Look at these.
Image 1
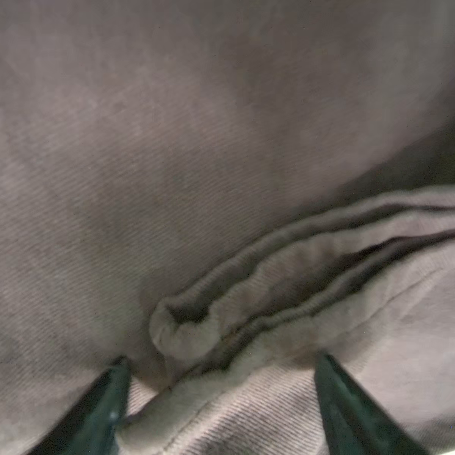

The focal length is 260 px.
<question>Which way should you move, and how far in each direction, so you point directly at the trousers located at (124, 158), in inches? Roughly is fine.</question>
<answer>left by 1 inch, up by 3 inches</answer>
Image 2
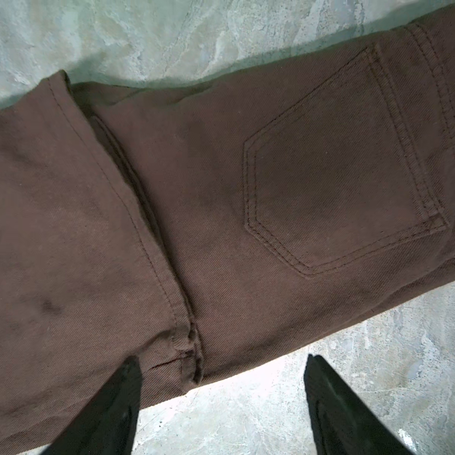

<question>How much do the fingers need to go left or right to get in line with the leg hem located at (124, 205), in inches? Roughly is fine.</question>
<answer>left by 3 inches</answer>
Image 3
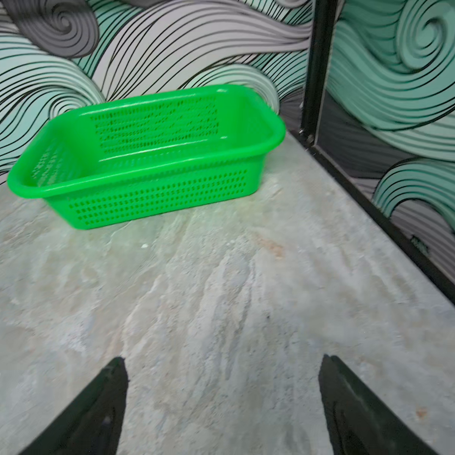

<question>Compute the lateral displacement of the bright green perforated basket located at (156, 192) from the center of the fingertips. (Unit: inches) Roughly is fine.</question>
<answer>left by 3 inches</answer>
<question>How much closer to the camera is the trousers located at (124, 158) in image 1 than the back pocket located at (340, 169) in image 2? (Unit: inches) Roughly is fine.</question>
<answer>4 inches</answer>
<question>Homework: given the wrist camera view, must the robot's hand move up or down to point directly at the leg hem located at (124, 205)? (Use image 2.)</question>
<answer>up</answer>
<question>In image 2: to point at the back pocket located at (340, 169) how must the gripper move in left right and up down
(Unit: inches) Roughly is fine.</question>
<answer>right by 3 inches, up by 2 inches</answer>
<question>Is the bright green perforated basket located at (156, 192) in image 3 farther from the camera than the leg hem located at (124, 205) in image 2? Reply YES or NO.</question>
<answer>YES</answer>
